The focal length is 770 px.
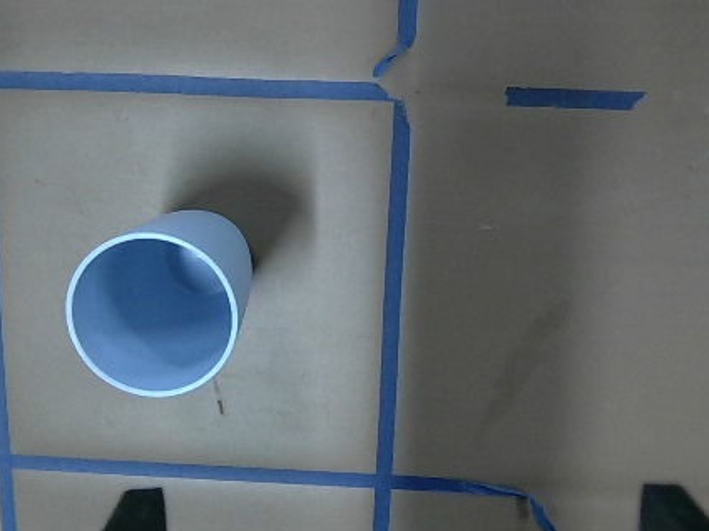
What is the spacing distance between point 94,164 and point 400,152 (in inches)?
6.88

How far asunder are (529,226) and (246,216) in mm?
161

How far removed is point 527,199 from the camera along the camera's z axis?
17.06 inches

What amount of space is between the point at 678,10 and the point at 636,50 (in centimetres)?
2.9

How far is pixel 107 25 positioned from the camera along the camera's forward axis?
0.415 meters

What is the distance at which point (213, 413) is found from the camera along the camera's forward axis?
0.482 metres

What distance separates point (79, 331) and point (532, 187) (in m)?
0.249

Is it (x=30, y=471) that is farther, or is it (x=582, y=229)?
(x=30, y=471)

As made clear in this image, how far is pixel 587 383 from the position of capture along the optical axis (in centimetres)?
46.4

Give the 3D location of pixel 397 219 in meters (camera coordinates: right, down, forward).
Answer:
(0.024, -0.026, 0.440)

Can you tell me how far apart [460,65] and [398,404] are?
0.204 meters

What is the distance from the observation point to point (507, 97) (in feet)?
1.368

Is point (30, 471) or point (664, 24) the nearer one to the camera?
point (664, 24)

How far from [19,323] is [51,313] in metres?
0.021

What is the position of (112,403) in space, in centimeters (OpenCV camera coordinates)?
(-14.9, 8.5, 48.3)

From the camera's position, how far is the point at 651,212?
0.433 m

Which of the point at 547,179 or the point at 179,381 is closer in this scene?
the point at 179,381

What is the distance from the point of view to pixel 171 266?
1.491 feet

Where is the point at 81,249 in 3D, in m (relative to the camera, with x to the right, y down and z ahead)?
(-0.161, -0.009, 0.455)

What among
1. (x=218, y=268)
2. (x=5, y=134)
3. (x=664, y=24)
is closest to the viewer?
(x=218, y=268)

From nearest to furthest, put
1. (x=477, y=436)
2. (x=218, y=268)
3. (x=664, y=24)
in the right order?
1. (x=218, y=268)
2. (x=664, y=24)
3. (x=477, y=436)

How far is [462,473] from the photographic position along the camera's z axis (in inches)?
19.11

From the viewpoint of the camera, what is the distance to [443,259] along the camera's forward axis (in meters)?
0.446
